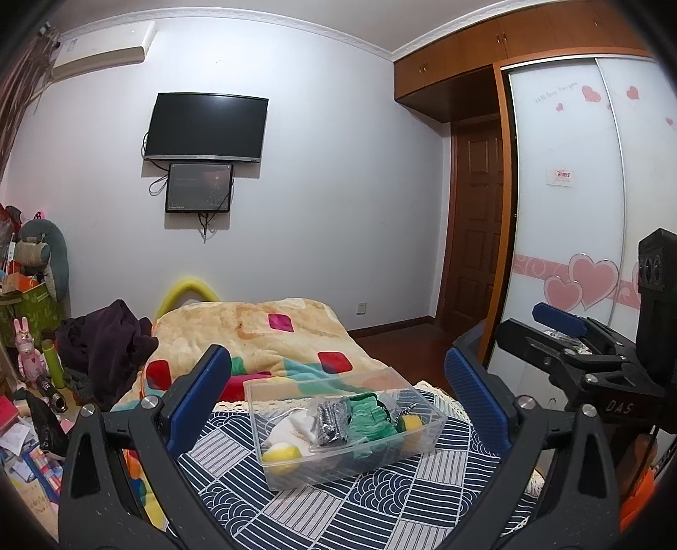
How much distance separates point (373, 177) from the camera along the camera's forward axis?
72.57 inches

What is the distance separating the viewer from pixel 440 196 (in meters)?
2.239

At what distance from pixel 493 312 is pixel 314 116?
5.401ft

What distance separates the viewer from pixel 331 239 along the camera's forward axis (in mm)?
1788

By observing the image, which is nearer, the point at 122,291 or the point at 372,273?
the point at 122,291

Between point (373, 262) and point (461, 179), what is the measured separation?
1111 millimetres

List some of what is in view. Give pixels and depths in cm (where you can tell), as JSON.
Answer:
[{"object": "patchwork fleece blanket", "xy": [254, 334], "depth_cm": 75.5}, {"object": "blue-and-white patterned cloth", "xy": [339, 508]}, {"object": "clear plastic bin", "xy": [406, 449]}, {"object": "wardrobe", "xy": [571, 191]}]

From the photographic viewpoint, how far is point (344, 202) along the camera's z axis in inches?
69.74

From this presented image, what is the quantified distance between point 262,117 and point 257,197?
502 mm

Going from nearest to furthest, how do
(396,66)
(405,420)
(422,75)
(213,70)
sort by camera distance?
(405,420)
(213,70)
(422,75)
(396,66)

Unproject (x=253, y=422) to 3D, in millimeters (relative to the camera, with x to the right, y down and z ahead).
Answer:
(-106, 183, 269)

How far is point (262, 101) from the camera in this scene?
127.8 cm

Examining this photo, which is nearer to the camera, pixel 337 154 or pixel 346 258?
pixel 337 154

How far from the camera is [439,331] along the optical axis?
2.273 meters

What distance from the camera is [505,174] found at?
109.3 cm

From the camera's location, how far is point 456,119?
191.5cm

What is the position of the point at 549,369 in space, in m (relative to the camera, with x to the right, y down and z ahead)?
(0.104, 0.047, 0.091)

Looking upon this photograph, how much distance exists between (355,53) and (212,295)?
6.880 feet
